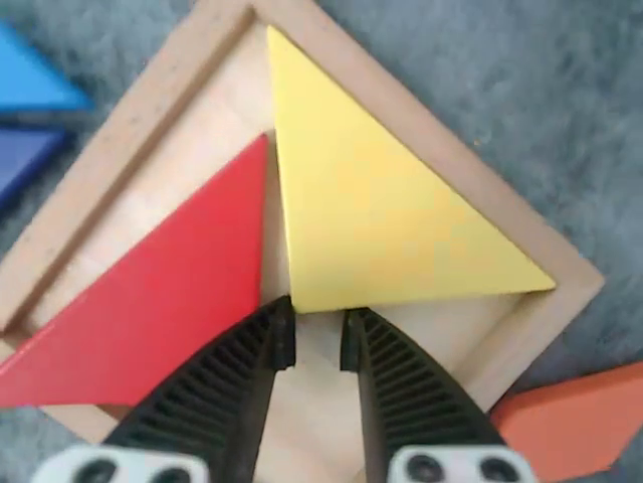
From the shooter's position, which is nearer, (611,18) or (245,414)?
(245,414)

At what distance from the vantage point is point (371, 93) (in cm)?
10.7

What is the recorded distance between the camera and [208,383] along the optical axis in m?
0.091

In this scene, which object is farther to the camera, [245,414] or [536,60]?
[536,60]

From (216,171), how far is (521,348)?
9.1 centimetres

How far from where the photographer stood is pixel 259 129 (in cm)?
11.3

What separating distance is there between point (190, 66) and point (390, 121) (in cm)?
4.8

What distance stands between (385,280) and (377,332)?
14 mm

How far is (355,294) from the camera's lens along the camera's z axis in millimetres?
115

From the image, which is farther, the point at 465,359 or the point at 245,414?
the point at 465,359

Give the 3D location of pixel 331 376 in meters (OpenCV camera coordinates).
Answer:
(0.000, 0.037, 0.126)

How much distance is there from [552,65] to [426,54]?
0.033 m

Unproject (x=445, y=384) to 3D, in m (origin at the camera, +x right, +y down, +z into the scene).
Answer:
(0.023, 0.029, 0.091)

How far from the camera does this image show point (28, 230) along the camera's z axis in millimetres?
108

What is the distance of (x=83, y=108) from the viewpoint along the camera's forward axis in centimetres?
10.7

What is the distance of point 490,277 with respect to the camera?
0.115 meters

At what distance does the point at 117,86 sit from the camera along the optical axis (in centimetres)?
11.2

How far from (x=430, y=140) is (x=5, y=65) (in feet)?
0.324

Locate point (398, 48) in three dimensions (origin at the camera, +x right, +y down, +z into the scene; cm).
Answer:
(1.7, -4.8, 11.4)

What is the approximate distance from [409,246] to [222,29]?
0.066 m

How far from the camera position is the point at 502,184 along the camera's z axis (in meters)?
0.112
